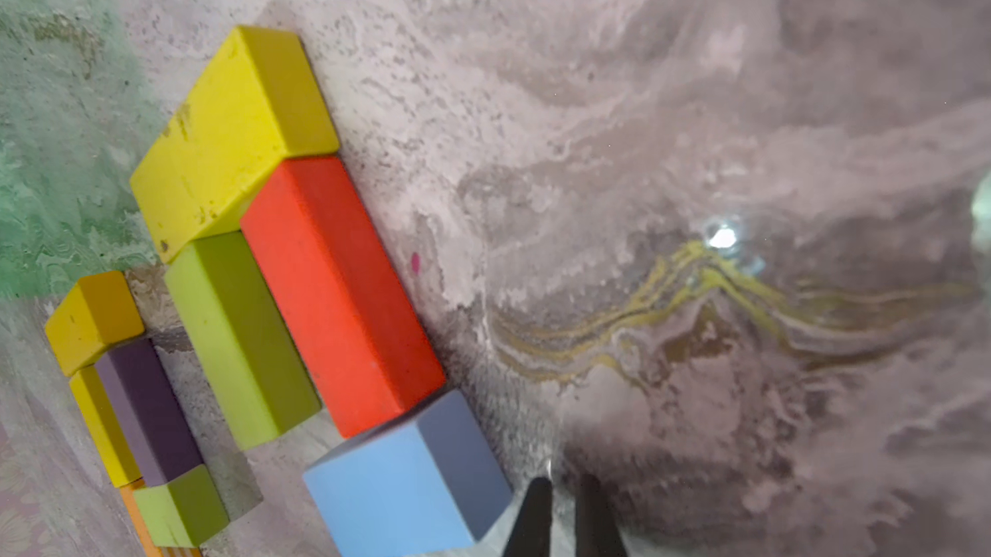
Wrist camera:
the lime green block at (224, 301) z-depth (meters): 0.134
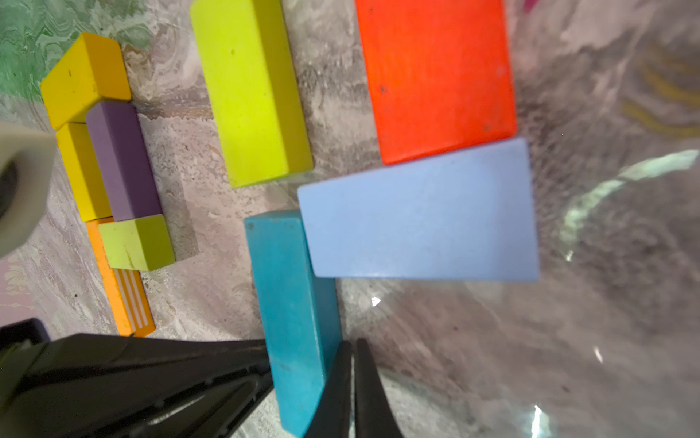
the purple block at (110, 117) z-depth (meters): 0.133
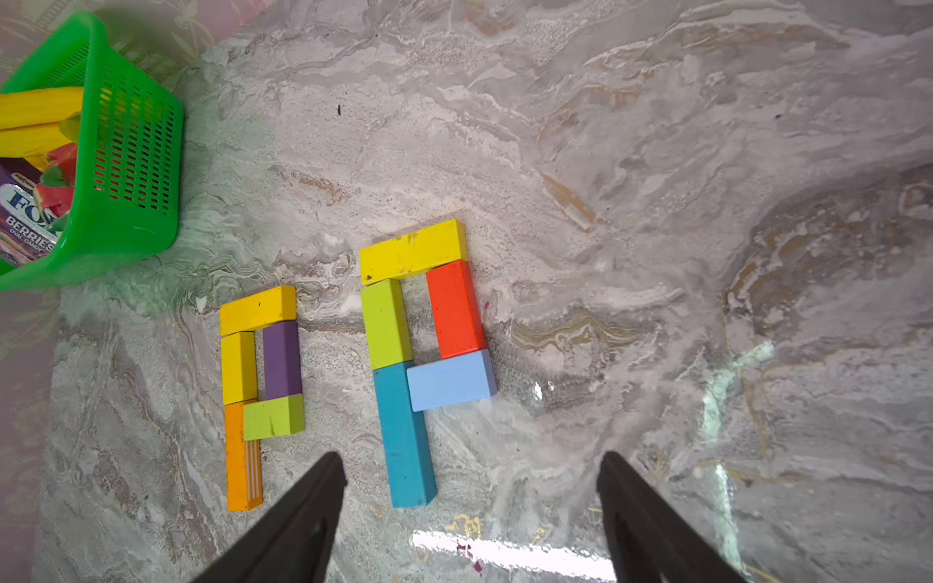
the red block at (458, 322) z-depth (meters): 0.224
